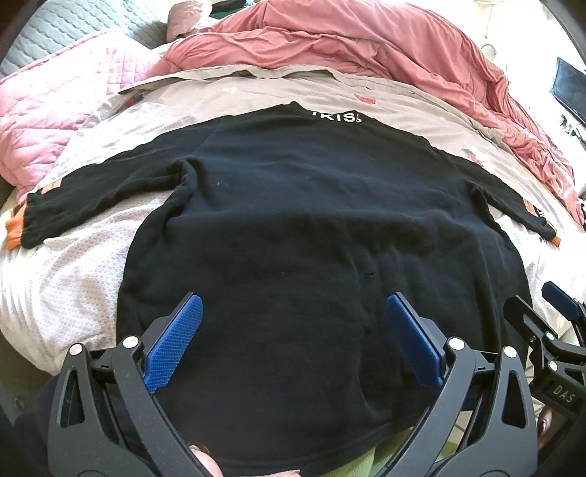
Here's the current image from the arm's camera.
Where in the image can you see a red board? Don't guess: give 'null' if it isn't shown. null
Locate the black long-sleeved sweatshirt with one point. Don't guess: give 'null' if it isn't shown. column 293, row 228
